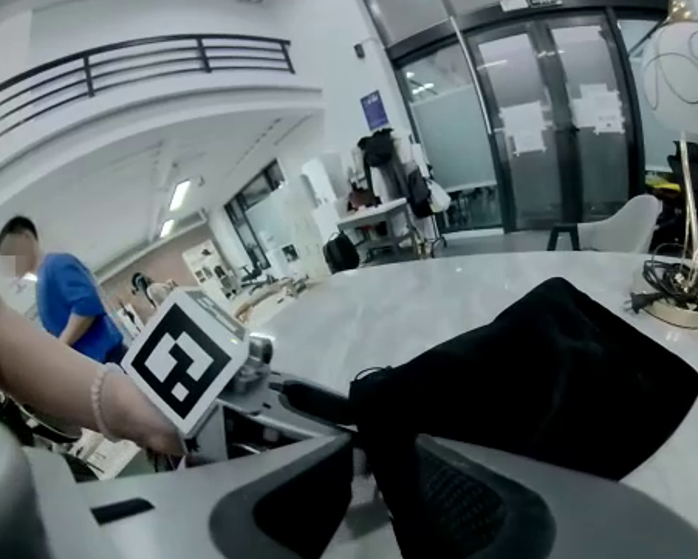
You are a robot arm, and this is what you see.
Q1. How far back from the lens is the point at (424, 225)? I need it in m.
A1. Roughly 2.85 m.

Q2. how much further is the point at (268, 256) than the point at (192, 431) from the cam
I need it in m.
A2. Roughly 5.17 m.

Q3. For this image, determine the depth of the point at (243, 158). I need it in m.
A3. Roughly 4.39 m.

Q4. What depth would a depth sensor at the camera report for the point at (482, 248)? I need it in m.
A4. Roughly 2.49 m.

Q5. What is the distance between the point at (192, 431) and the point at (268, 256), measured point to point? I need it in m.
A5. Roughly 5.48 m.

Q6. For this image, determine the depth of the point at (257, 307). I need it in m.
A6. Roughly 1.24 m.

